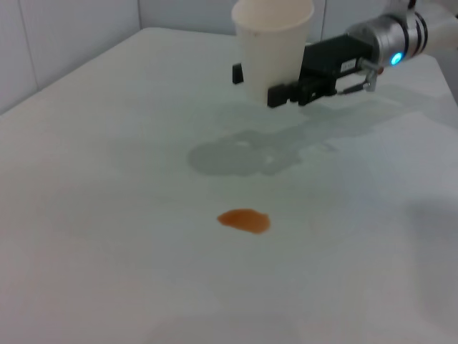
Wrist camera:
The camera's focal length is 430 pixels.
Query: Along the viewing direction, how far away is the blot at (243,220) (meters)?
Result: 0.400 meters.
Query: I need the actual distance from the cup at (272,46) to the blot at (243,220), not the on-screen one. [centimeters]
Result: 15.4 centimeters.
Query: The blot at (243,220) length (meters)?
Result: 0.045 meters.
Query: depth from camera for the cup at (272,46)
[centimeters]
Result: 36.7 centimeters.
